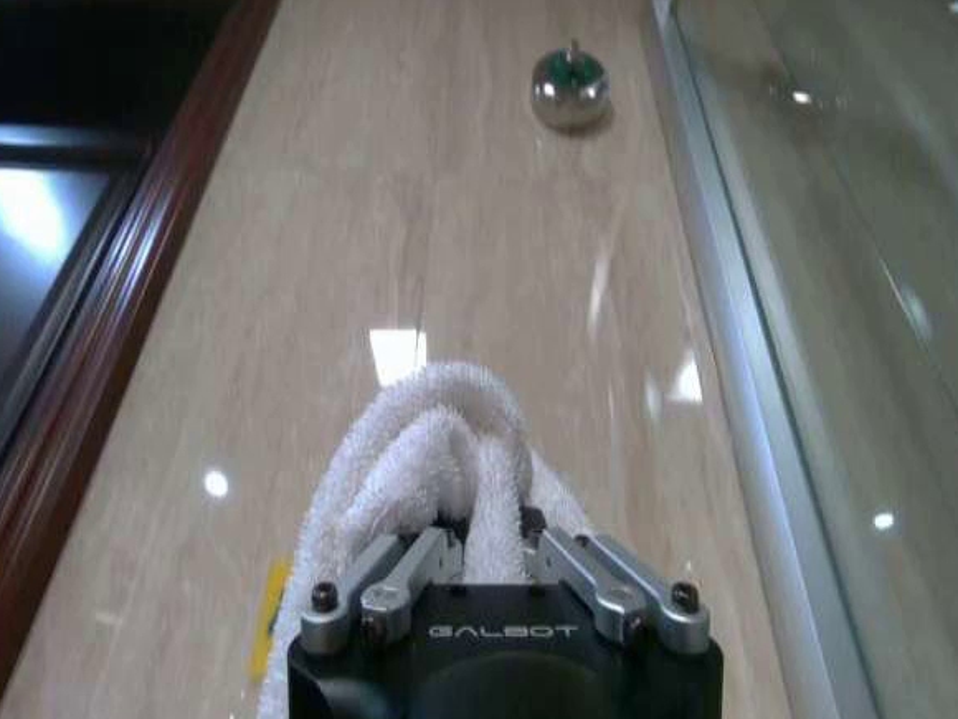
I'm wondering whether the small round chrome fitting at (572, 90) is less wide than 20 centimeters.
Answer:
yep
